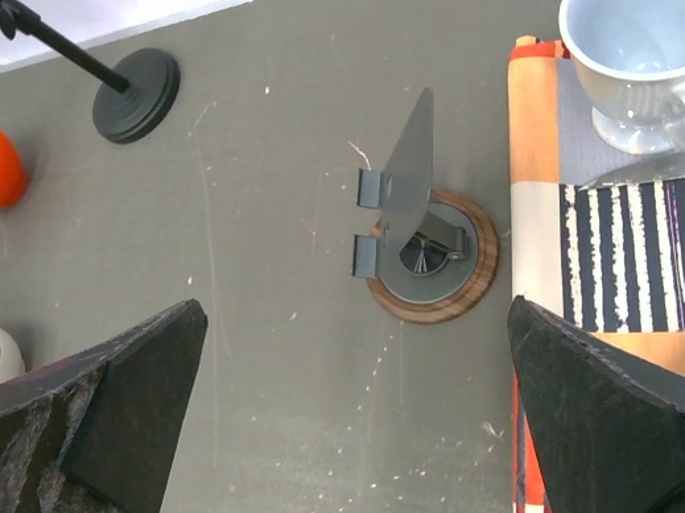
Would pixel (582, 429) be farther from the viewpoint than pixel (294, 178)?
no

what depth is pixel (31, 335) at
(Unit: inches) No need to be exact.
approx. 21 inches

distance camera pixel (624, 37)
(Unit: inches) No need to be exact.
approx. 11 inches

